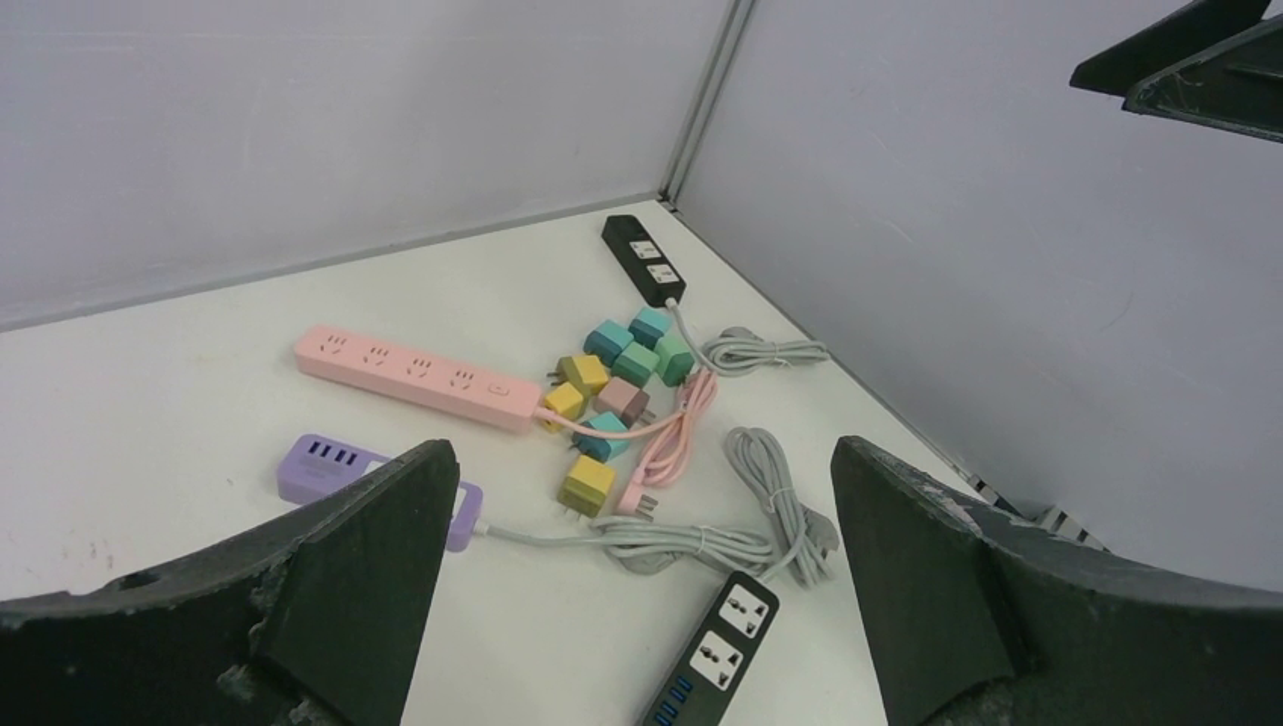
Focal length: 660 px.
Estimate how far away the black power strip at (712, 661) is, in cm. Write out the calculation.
Actual size ≈ 5.0 cm
Edges: (687, 645), (742, 680)
Size in pixels = √((742 - 687)² + (680 - 645)²) = 65 px
Distance = focal length · actual size / size in pixels = 660 · 5.0 / 65 = 50.8 cm
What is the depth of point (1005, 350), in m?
0.805
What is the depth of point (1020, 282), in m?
0.766
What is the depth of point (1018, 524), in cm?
9.2
